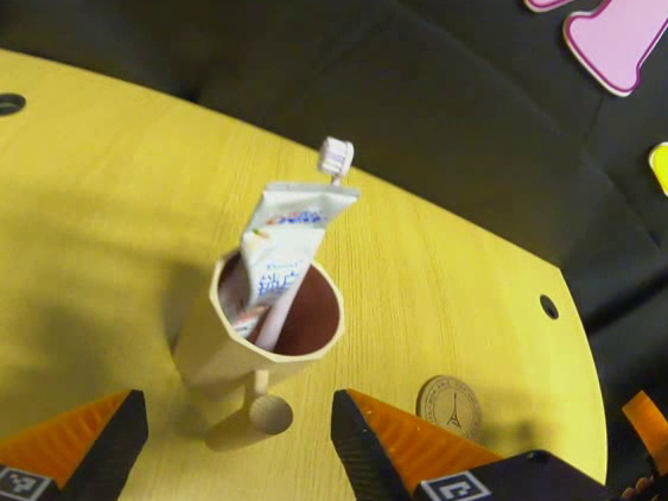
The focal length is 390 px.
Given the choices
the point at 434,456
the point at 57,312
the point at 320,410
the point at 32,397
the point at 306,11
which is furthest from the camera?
the point at 306,11

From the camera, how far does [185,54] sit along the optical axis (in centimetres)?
34.7

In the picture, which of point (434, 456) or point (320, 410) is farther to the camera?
point (320, 410)

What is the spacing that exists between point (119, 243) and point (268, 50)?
0.271 m

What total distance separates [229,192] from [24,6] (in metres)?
0.376

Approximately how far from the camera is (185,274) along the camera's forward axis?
273 mm

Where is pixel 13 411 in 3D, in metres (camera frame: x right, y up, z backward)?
(-0.174, -0.112, -0.142)

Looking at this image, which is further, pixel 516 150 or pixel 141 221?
pixel 516 150

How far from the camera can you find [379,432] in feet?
0.378

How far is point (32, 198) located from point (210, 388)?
22.2 cm

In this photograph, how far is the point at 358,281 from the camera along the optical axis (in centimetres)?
37.0

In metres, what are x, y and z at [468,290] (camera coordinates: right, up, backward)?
(0.173, -0.057, -0.463)

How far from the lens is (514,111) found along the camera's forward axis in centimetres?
38.9

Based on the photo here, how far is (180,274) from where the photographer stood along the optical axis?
271mm

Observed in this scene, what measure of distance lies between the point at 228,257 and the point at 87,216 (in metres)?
0.162

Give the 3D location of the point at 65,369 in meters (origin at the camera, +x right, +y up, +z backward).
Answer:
(-0.157, -0.087, -0.178)

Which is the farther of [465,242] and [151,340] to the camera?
[465,242]

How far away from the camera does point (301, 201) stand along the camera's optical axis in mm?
157

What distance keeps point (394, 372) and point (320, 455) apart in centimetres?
11.1

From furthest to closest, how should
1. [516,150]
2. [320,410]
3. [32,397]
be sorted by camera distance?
[516,150], [320,410], [32,397]

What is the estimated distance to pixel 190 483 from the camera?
176 millimetres

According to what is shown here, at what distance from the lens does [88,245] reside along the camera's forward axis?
0.788ft

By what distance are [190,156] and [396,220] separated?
0.265 meters
